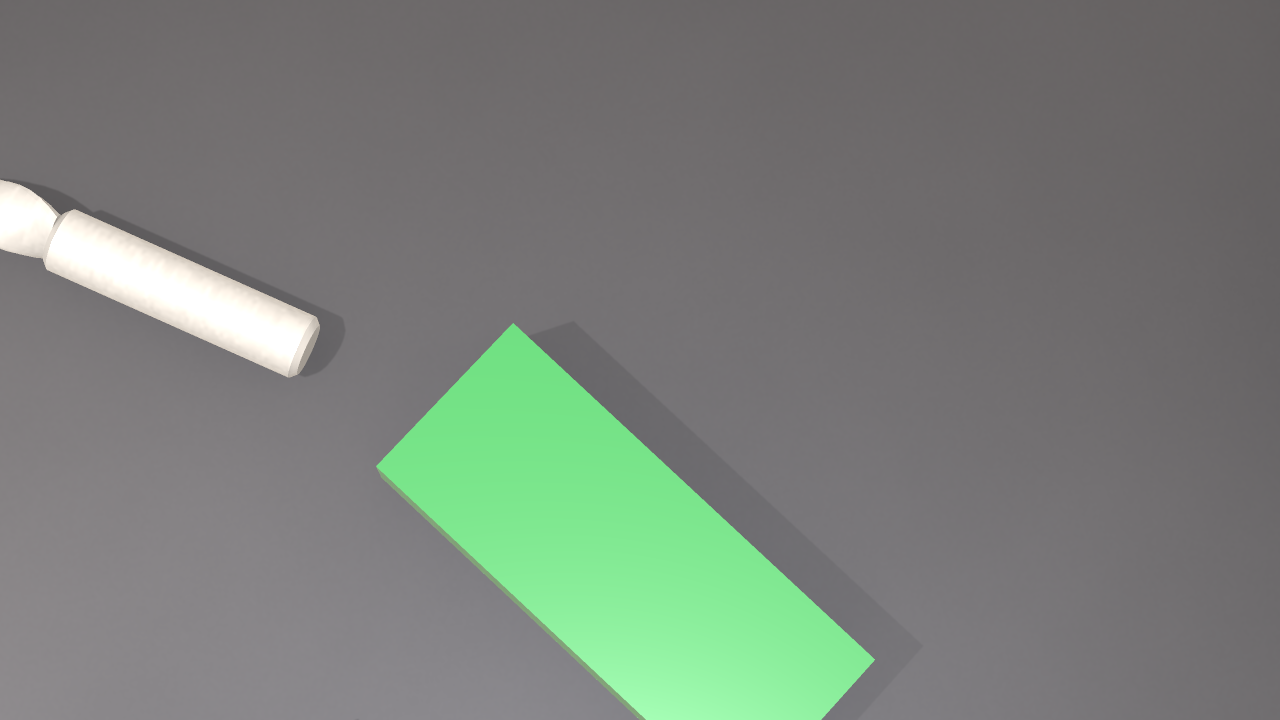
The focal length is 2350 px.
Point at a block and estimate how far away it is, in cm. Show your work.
Pixel: (615, 550)
Edge pixels: (555, 639), (693, 491)
Span in the image = sqrt((693 - 555)^2 + (639 - 491)^2) = 202 px
Real span ≈ 2.6 cm
Depth = focal length * real span / span in the image = 2350 * 2.6 / 202 = 30.2 cm
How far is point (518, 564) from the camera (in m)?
0.30
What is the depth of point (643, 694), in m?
0.30
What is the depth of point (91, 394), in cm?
32.0
